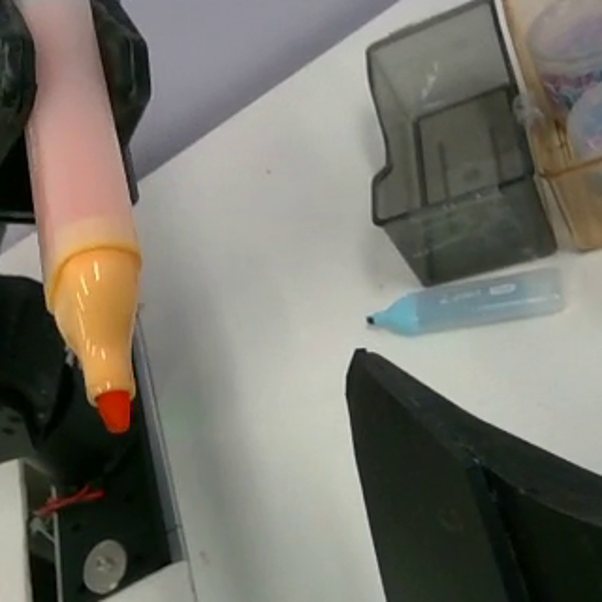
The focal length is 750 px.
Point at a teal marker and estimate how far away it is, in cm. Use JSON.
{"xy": [531, 292], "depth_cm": 36.8}
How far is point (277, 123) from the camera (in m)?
0.603
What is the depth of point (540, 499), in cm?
7.6
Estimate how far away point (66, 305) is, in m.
0.112
